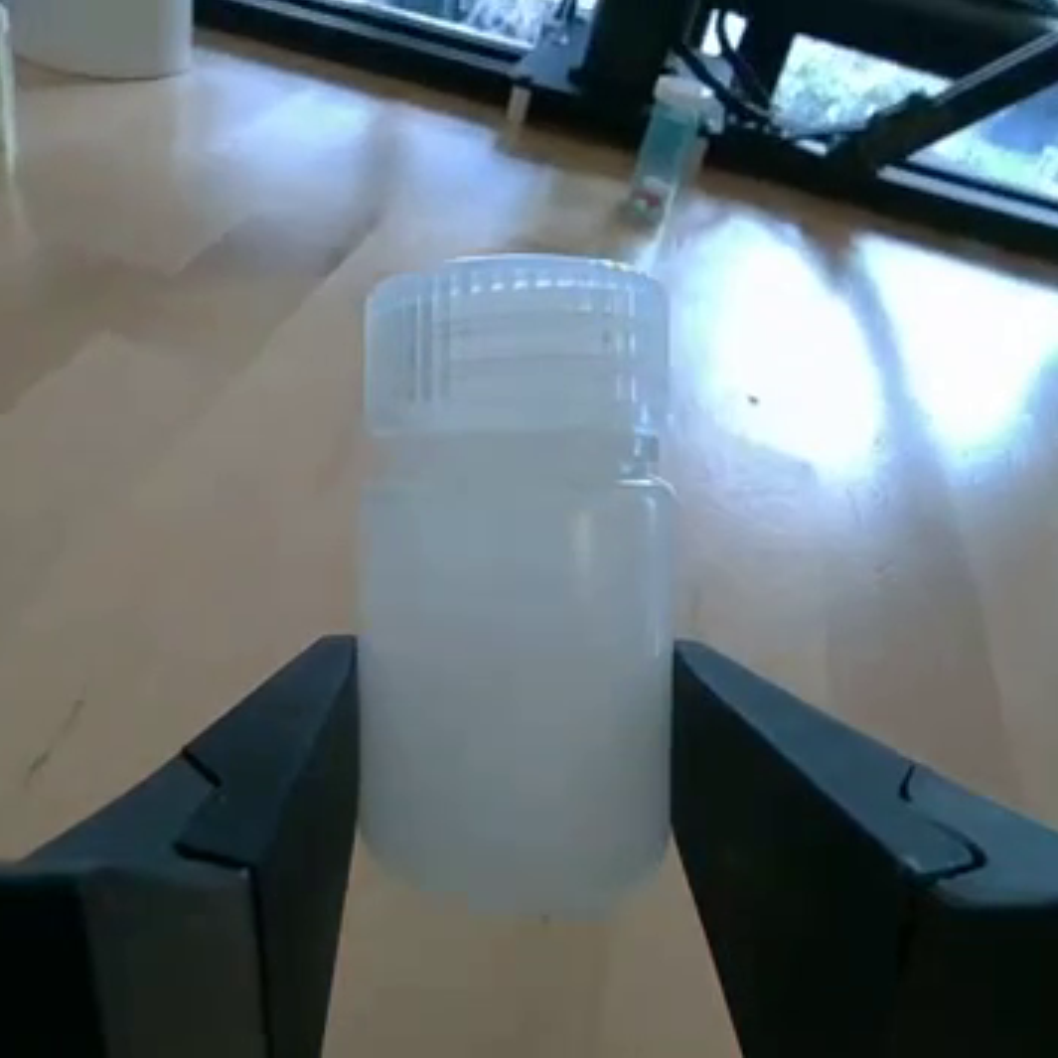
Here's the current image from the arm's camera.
After turning the picture upside down, would the white lid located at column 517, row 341 end up nearer the top edge than the bottle located at column 517, row 502? Answer: no
Tearing strips off a print of this image starting at its bottom, which of the white lid or the bottle located at column 517, row 502 is torn away first? Answer: the bottle
Which would less easily pass through a narrow gap, the white lid or the bottle located at column 517, row 502? Answer: the bottle
When sorting by increasing size, is it an error if the white lid comes later than the bottle located at column 517, row 502? Answer: yes
